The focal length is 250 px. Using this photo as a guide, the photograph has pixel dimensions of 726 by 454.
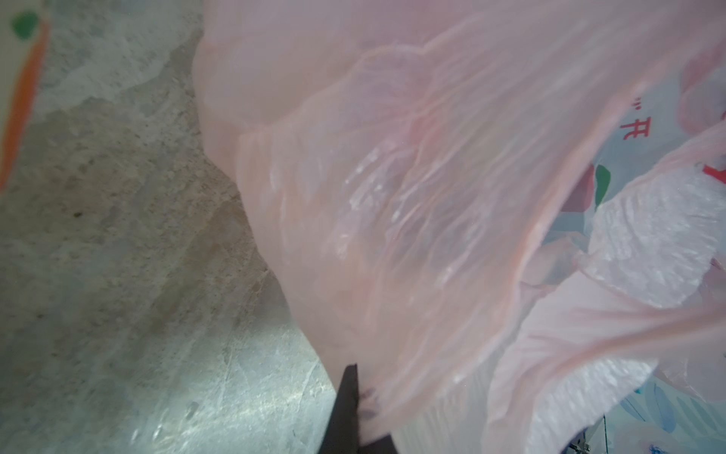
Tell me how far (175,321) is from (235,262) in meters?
0.04

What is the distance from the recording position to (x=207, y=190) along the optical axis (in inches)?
5.01

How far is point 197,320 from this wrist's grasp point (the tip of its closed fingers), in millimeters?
82

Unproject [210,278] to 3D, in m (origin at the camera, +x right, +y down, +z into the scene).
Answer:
(-0.073, 0.022, 0.126)

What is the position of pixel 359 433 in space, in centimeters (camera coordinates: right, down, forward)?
(0.0, 4.7, 6.4)

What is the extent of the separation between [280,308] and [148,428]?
0.07m

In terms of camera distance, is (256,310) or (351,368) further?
(256,310)

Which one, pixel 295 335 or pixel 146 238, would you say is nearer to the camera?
pixel 146 238

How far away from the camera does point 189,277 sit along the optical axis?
0.396ft

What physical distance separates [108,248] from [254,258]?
58 millimetres

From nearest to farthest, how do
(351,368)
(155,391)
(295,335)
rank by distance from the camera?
(351,368)
(155,391)
(295,335)

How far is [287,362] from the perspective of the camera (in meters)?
0.15

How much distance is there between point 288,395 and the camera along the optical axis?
0.484ft

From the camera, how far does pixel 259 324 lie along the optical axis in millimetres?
139

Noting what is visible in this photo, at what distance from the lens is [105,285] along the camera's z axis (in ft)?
0.34

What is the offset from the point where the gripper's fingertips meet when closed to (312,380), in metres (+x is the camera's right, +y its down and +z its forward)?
(-0.028, 0.036, 0.062)

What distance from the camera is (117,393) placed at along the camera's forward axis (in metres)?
0.10

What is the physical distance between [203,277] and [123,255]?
31 mm

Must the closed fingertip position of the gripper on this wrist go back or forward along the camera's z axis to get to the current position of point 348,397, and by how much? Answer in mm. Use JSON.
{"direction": "back", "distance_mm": 19}

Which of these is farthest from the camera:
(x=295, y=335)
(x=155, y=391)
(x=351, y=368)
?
(x=295, y=335)

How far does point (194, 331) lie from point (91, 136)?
8.8cm

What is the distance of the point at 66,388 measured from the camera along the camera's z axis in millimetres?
95

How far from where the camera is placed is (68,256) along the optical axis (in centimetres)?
9.8

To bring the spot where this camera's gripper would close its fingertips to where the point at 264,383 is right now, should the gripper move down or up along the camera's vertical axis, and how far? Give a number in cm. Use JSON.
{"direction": "down", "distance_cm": 2.8}

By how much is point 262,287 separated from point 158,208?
0.197 feet

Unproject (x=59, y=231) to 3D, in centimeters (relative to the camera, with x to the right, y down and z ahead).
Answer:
(-11.4, 0.0, 9.6)
